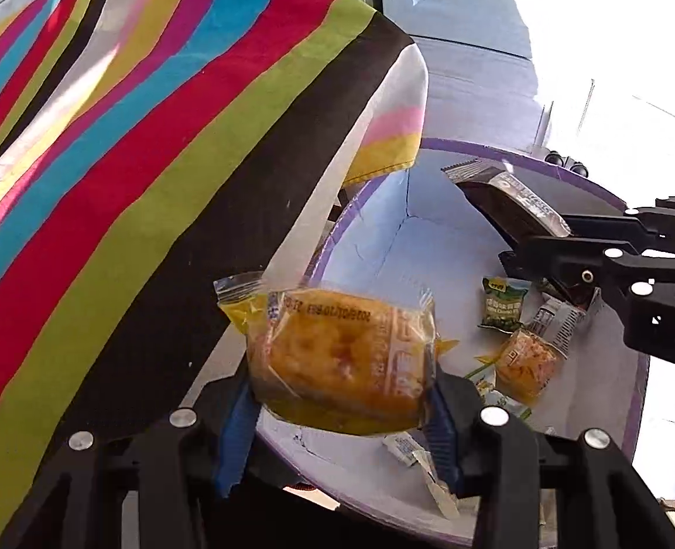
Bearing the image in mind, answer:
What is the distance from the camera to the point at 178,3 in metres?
0.273

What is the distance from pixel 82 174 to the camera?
0.579 ft

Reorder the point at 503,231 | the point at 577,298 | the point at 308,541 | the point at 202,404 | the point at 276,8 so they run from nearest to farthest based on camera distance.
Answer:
1. the point at 202,404
2. the point at 577,298
3. the point at 503,231
4. the point at 308,541
5. the point at 276,8

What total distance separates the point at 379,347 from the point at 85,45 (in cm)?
47.0

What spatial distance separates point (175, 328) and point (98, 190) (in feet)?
0.340

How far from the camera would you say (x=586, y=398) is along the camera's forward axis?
0.838ft

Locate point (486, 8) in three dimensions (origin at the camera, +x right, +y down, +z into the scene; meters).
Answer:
(0.165, -0.292, 0.294)

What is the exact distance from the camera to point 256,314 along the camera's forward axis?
0.100 meters

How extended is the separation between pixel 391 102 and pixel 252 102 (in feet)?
0.429

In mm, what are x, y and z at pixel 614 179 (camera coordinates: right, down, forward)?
(369, -122, 363)

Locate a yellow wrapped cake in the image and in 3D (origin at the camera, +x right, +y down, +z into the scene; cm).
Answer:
(342, 361), at (0.1, 2.3, 9.3)

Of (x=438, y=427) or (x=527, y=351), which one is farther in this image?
(x=527, y=351)

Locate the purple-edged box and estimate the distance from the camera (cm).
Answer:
(376,238), 35.3 cm

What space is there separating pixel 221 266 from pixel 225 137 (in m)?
0.076

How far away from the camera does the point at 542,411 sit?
0.276 m

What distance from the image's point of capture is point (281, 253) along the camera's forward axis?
6.57 inches

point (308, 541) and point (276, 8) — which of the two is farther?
point (276, 8)

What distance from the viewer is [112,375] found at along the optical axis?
0.347 ft

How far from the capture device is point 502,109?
1.280 ft
